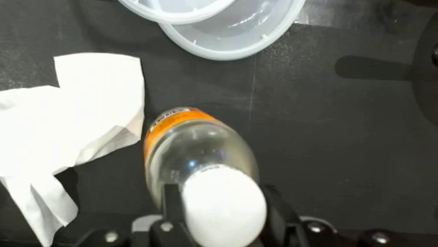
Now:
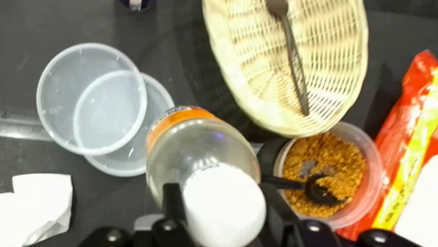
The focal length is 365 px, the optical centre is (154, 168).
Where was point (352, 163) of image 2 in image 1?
out of view
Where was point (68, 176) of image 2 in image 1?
[137, 59]
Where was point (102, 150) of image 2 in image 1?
[189, 15]
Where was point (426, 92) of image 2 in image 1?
out of view
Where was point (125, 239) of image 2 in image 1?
on the gripper
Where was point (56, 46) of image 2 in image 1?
out of view
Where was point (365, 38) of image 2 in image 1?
out of view
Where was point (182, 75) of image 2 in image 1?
out of view
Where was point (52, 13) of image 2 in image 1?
out of view
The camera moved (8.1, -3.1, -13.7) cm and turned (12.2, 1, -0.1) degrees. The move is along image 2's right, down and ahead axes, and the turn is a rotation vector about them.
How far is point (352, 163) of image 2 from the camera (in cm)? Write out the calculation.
Same point in image 1: out of view, so can't triangulate
Estimated depth ≈ 42.8 cm
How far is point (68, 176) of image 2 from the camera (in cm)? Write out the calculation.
Same point in image 1: (137, 59)
Lens distortion: small
With the camera's turn undone = (137, 59) rotated by (-12.2, -1, 0.1) degrees = (131, 140)
Parallax in x = 131 − 68 = 63 px
Pixels from centre = 131 − 154 = -23 px
Depth = (focal length × move right − pixels from centre × move ahead) ÷ parallax = (365 × 8.1 − (-23) × (-13.7)) ÷ 63 = (2956.5 − 315.1) ÷ 63 = 2641.4 ÷ 63 = 41.9 cm
